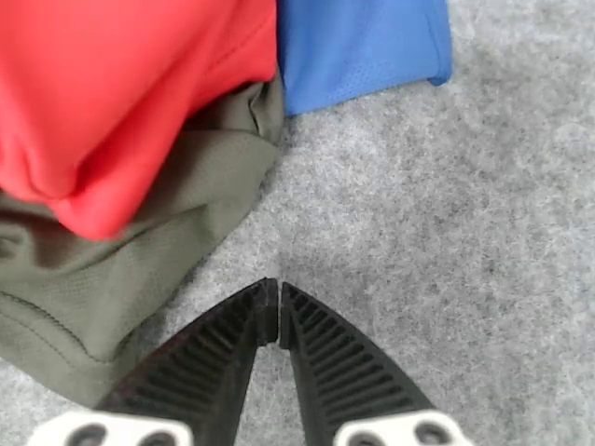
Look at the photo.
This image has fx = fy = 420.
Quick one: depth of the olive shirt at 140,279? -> 13.2 cm
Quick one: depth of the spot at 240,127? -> 13.5 cm
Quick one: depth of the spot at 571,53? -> 14.6 cm
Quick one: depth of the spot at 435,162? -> 14.2 cm
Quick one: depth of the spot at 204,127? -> 13.4 cm
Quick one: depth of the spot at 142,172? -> 10.6 cm
